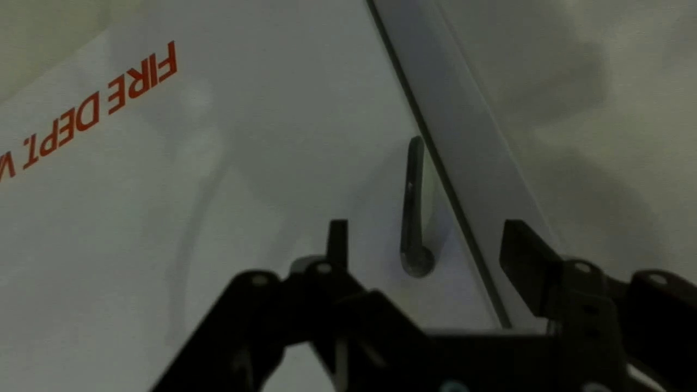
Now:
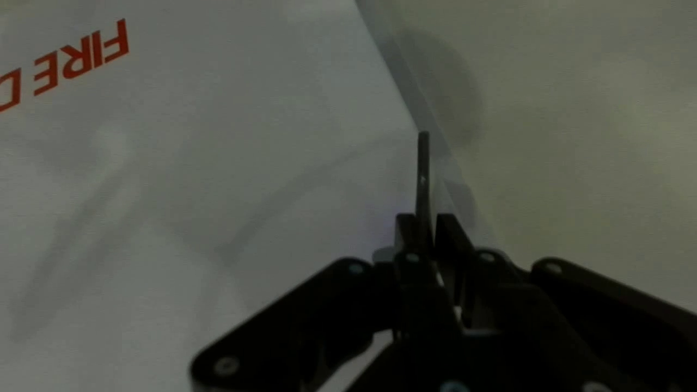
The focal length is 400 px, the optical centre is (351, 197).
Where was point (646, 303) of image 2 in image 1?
on the gripper
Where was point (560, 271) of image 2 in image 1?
on the gripper
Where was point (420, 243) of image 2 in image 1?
on the gripper
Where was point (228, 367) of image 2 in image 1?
on the gripper
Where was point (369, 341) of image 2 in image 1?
on the gripper
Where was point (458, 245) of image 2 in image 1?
on the gripper
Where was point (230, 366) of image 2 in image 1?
on the gripper
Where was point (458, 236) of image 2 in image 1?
on the gripper
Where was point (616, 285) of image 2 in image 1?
on the gripper
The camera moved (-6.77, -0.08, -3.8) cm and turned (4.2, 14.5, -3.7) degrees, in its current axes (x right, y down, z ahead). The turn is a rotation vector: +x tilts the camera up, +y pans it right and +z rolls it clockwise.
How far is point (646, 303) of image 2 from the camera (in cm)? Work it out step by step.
Same point in image 1: it moves with the camera, so can't triangulate
Depth by eye ≈ 10.4 cm
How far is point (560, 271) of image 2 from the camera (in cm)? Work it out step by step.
Same point in image 1: it moves with the camera, so can't triangulate
Depth by eye ≈ 11.7 cm
